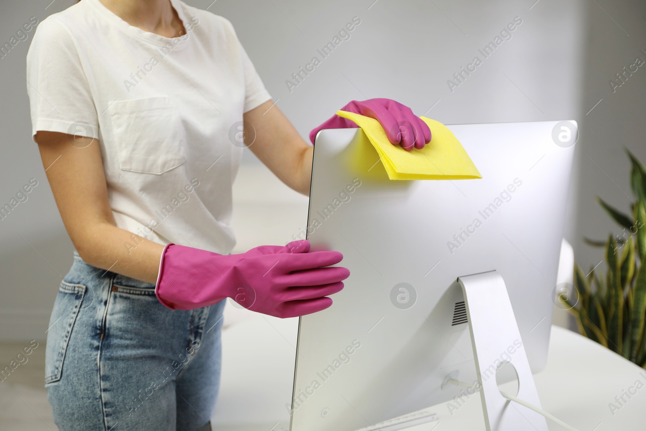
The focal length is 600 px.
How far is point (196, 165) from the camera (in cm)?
107.6
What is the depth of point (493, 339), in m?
0.849
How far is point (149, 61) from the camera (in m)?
1.059
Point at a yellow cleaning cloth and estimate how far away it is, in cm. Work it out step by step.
Position in the image: (418, 159)
Endpoints: (336, 114), (481, 175)
Apparent size = sqrt((481 - 336)^2 + (175 - 114)^2) = 157 px
Actual size: about 19.7 cm
Distance = focal length * actual size / apparent size = 600 * 19.7 / 157 = 75.3 cm
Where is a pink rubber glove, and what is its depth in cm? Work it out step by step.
Position in the image: (252, 279)
Endpoints: (157, 277), (347, 277)
Apparent size = 347 - 157 = 190 px
Actual size: about 25.9 cm
Distance = focal length * actual size / apparent size = 600 * 25.9 / 190 = 81.8 cm
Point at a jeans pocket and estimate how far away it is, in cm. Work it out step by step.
Position in the image: (61, 327)
Endpoints: (47, 383), (72, 284)
Apparent size = sqrt((72 - 47)^2 + (383 - 284)^2) = 102 px
Actual size: about 16.3 cm
Distance = focal length * actual size / apparent size = 600 * 16.3 / 102 = 95.9 cm
